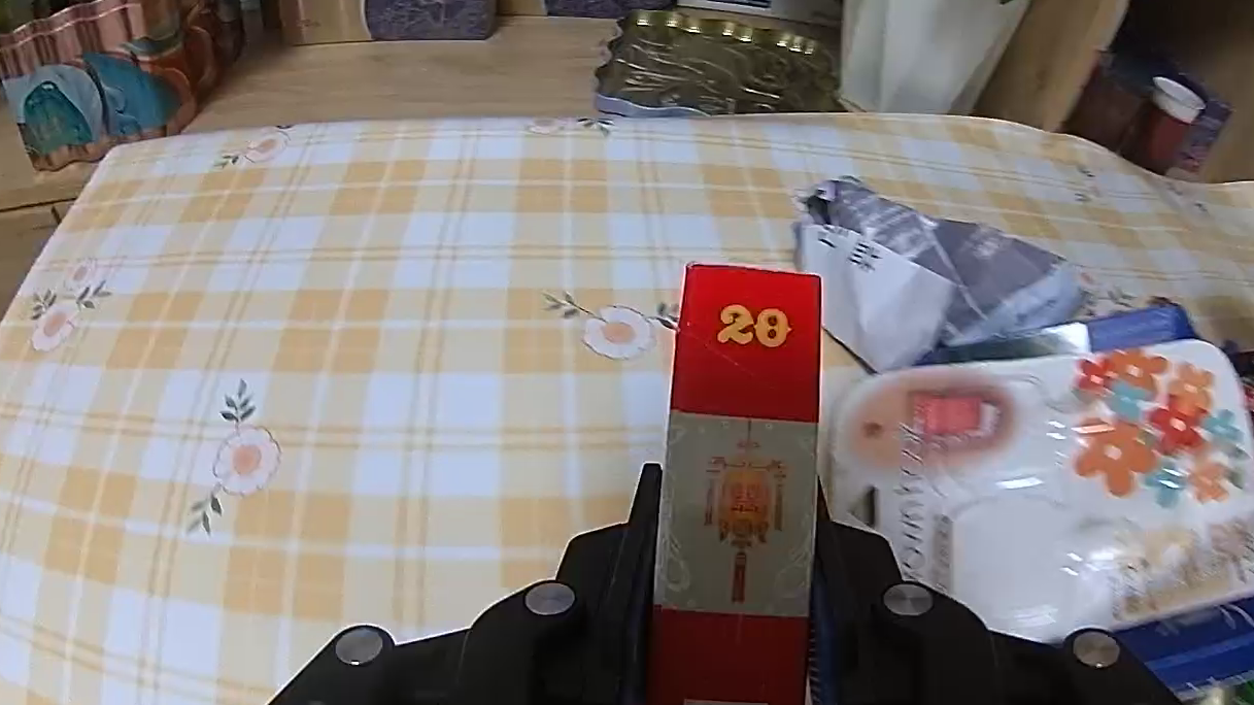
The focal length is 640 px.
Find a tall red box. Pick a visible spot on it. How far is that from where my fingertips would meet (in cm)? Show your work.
Where the fingertips would meet: at (722, 481), depth ≈ 13.1 cm
Tall red box: at (740, 539), depth ≈ 8.8 cm
Ahead = object depth − fingertip depth = 8.8 − 13.1 = -4.3 cm
Right of the fingertips ≈ 0.3 cm
Down from the fingertips ≈ -0.3 cm
Total distance = √(ahead² + right² + down²) = √((-4.3)² + 0.3² + (-0.3)²) = 4.3 cm
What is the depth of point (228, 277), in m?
0.24
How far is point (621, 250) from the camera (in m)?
0.31
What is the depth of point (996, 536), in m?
0.19
